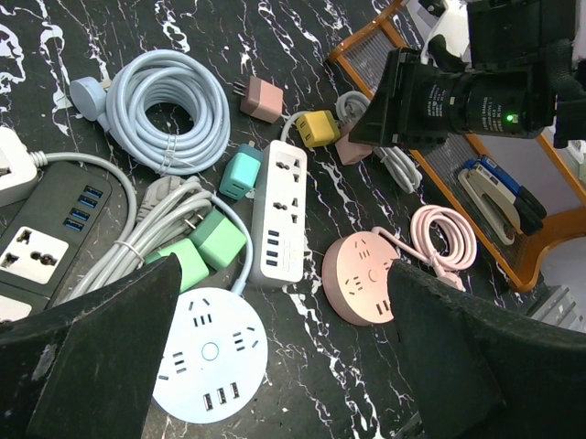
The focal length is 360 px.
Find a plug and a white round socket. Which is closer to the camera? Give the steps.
Plug: at (241, 173), depth: about 35.6 cm
White round socket: at (212, 369), depth: about 29.4 cm
Compare the depths: 29.4 < 35.6
Closer: white round socket
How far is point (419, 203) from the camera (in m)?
0.551
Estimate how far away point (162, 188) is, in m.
0.324
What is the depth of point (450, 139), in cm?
63.6
